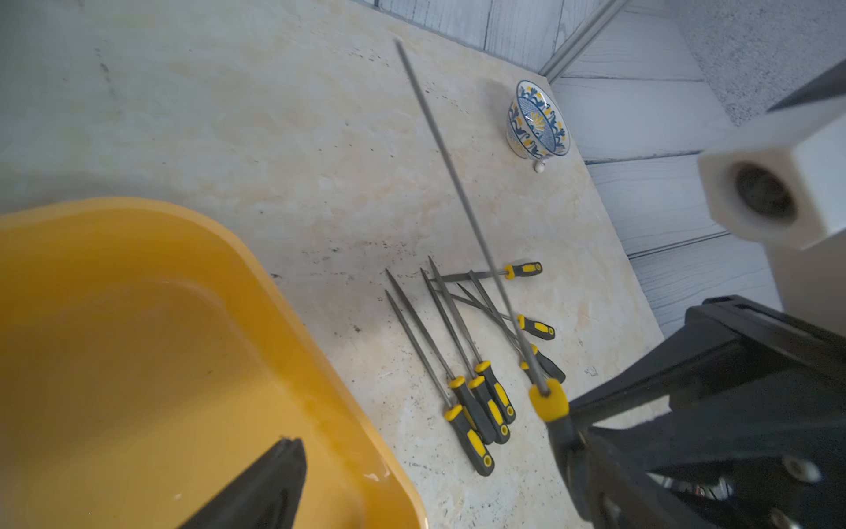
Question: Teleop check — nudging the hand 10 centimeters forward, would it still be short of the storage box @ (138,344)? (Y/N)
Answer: N

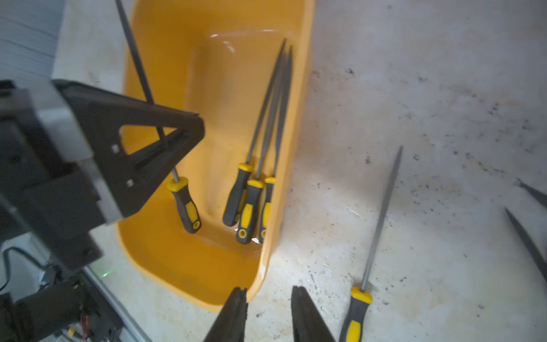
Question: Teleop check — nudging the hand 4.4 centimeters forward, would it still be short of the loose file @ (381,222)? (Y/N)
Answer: Y

